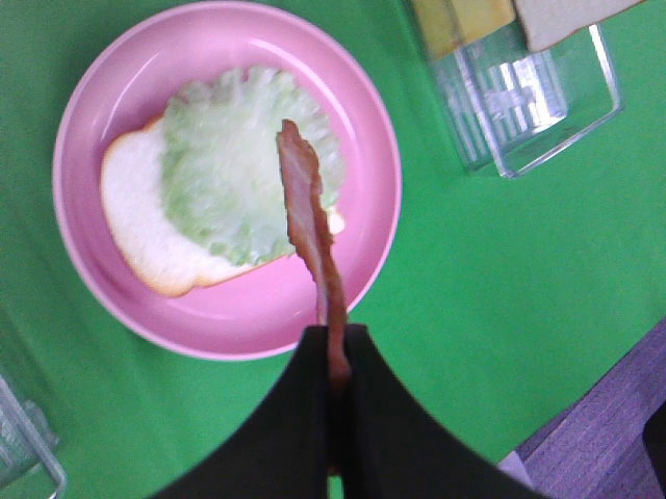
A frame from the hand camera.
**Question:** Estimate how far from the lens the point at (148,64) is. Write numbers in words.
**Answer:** twelve inches

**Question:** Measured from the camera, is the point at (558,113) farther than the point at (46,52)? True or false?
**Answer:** true

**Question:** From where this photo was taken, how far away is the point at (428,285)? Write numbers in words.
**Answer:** sixteen inches

